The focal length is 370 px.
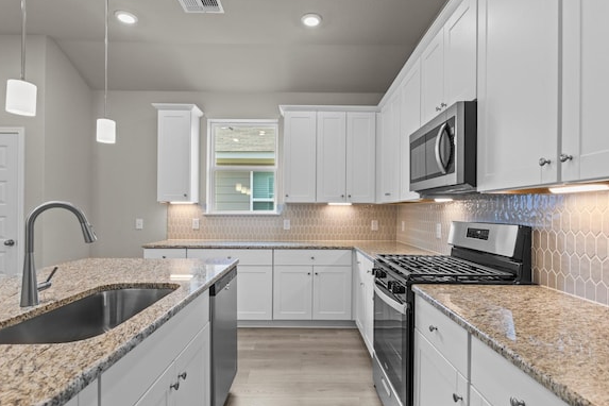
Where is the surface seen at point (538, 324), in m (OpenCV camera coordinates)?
(0.74, 0.38, 1.14)

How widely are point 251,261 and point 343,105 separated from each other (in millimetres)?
2089

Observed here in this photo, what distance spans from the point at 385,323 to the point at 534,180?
4.13 ft

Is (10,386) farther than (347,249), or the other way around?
(347,249)

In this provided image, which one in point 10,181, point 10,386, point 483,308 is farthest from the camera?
point 10,181

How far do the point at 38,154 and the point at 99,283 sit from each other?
2867mm

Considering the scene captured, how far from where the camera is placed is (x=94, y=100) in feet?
14.9

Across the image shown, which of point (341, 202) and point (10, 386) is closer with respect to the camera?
point (10, 386)

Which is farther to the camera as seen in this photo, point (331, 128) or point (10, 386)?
point (331, 128)

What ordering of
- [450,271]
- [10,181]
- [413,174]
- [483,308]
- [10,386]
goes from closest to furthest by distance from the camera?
[10,386] → [483,308] → [450,271] → [413,174] → [10,181]

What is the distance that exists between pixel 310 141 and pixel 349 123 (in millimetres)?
482

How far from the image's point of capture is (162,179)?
4.18 m

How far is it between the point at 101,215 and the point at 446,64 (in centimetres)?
418

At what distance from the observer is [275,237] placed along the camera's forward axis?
4.52 metres

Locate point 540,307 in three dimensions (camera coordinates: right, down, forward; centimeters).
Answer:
(88, 39, 134)

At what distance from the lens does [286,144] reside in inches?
166

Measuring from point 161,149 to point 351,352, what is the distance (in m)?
2.97

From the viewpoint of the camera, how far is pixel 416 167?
2.55 meters

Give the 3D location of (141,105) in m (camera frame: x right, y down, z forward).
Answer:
(-1.98, -1.18, 4.52)

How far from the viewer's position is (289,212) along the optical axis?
451 cm

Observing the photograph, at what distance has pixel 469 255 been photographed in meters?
2.34

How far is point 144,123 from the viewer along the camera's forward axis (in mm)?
4516

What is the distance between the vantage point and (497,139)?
158cm
